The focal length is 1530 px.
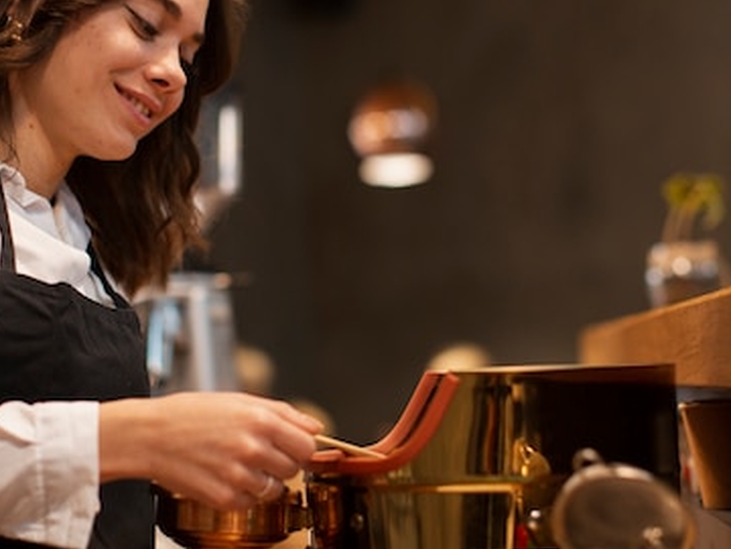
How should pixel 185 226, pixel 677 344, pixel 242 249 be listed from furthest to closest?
pixel 242 249, pixel 185 226, pixel 677 344

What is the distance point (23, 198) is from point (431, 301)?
20.0ft

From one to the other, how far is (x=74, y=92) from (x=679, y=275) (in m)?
2.99

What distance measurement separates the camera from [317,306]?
794 centimetres

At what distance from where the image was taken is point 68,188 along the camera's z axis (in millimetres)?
1830

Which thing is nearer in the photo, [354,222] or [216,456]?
[216,456]

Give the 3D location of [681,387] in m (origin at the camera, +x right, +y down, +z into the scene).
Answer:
(0.36, 0.13, 1.77)

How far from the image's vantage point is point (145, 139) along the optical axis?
6.40ft

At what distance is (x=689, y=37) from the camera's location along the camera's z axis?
7025 mm

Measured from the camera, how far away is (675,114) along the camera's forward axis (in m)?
7.03

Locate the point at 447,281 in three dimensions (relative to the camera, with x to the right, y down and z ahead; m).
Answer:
(0.41, 0.04, 7.59)

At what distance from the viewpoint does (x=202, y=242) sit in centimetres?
215

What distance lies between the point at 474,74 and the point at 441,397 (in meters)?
6.49

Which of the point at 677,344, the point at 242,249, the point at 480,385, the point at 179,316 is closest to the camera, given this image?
the point at 480,385

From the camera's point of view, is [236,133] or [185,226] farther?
[236,133]

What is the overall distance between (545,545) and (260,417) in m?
0.23

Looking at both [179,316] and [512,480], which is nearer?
[512,480]

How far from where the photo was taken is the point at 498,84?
24.4ft

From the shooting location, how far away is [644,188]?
7086mm

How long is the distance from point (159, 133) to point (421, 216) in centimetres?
574

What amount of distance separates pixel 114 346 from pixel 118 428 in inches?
14.1

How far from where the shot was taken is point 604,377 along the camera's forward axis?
3.76 ft

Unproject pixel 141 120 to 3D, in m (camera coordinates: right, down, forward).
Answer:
(-0.24, -0.16, 1.61)
